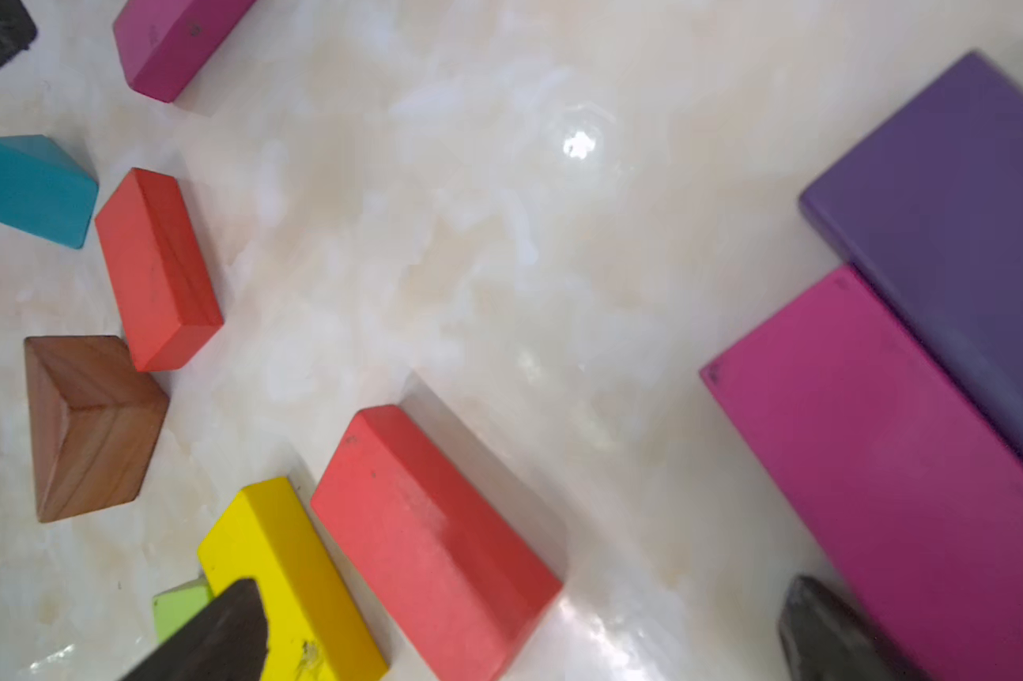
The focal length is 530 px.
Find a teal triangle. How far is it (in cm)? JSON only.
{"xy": [31, 190], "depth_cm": 21.3}
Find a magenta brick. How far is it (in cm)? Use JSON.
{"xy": [931, 493], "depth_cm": 7.5}
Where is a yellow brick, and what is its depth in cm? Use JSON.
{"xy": [296, 597], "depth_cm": 13.7}
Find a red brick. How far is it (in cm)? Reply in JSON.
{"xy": [436, 548], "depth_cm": 11.6}
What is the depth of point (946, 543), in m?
0.074
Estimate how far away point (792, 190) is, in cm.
10.0
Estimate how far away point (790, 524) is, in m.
0.099
